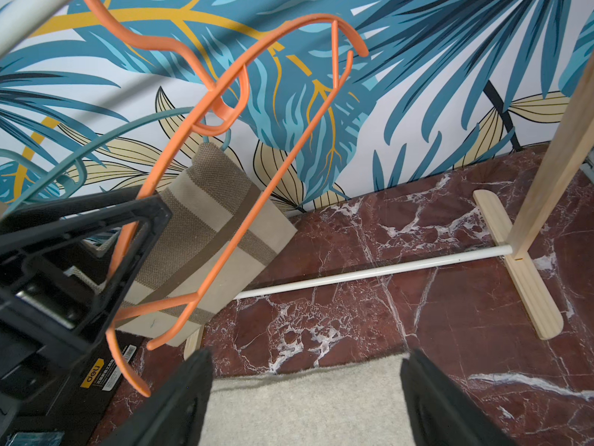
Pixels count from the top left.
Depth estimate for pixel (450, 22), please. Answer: 31.5 centimeters
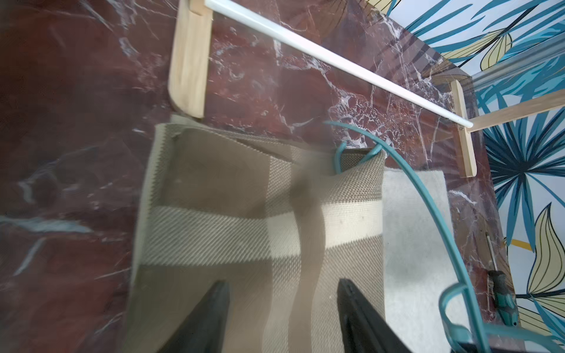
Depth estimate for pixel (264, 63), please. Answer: 23.4 centimeters
